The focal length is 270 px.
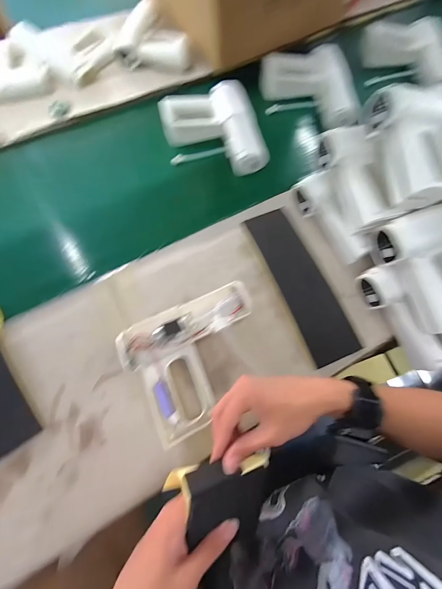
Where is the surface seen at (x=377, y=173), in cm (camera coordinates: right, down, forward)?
(24.7, -19.2, 43.3)

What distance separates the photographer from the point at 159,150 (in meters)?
0.684

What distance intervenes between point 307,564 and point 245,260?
41.3 cm

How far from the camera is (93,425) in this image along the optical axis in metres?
0.413

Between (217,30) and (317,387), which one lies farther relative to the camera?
(217,30)

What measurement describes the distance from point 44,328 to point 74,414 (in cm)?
14.4

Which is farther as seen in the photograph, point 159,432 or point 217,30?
point 217,30

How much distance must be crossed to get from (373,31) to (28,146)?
2.946 ft

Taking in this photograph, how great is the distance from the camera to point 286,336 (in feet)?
1.524

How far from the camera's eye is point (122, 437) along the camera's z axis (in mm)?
410

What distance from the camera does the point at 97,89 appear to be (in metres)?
0.661

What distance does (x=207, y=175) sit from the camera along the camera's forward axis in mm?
722

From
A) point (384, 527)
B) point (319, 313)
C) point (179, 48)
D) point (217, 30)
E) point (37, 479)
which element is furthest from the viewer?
point (179, 48)

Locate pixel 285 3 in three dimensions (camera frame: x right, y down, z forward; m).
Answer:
(0.140, -0.636, 0.597)

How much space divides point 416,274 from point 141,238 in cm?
60.0

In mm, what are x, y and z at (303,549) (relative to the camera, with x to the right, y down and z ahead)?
(93, 285, 306)

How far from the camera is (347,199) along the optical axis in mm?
455

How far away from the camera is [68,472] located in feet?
1.294

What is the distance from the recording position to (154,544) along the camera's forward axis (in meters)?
0.270

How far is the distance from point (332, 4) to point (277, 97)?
0.263 m

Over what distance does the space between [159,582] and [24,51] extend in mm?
1037

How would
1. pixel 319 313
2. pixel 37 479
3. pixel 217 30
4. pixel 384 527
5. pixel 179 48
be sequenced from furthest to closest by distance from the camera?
pixel 179 48 > pixel 217 30 > pixel 319 313 > pixel 37 479 > pixel 384 527

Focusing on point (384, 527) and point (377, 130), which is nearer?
point (384, 527)
